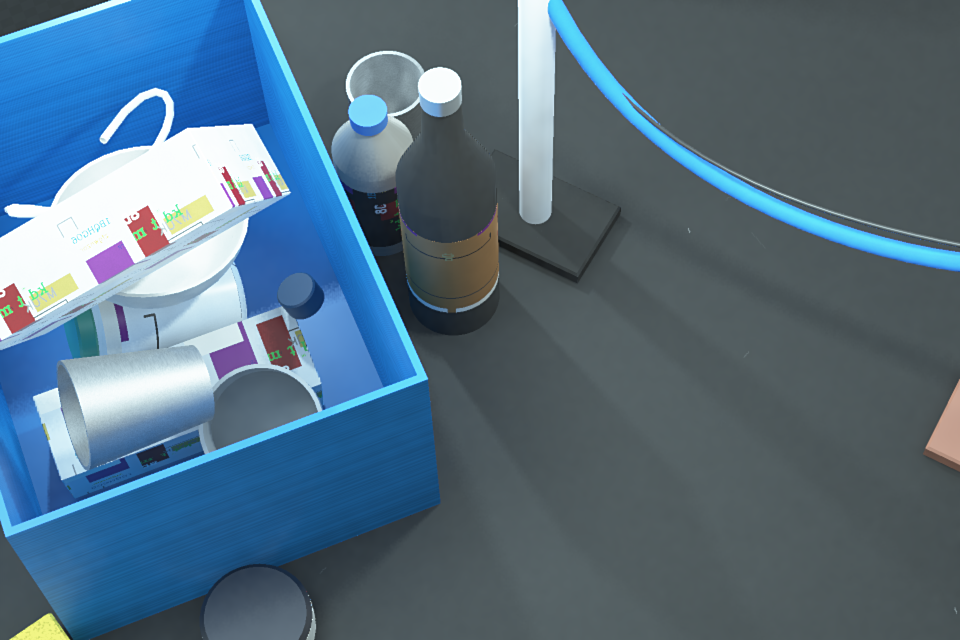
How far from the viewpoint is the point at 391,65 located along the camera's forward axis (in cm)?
158.0

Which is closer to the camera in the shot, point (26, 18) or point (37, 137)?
point (37, 137)

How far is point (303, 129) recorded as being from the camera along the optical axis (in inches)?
55.40

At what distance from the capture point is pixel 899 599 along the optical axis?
1422 millimetres

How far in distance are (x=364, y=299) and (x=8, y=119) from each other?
1.101 feet

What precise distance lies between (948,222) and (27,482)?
31.17 inches

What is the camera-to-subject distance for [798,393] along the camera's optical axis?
1.507 meters

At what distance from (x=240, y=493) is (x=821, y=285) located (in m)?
0.538

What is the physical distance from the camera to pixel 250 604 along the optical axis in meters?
1.394

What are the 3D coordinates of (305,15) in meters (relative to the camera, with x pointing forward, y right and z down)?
(1.700, -0.160, -0.279)

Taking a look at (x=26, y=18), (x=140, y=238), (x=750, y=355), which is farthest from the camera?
(x=26, y=18)

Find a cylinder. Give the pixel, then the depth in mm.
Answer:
(300, 295), 1438 mm

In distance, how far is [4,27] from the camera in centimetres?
198.4

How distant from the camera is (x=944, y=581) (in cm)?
142.8

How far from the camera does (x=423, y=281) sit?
4.830 ft

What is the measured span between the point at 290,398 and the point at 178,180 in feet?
0.970

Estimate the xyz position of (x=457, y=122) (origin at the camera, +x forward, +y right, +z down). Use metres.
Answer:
(1.316, -0.016, -0.140)

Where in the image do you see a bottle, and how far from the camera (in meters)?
(372, 170), 1.469 meters

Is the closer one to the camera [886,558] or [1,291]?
[1,291]
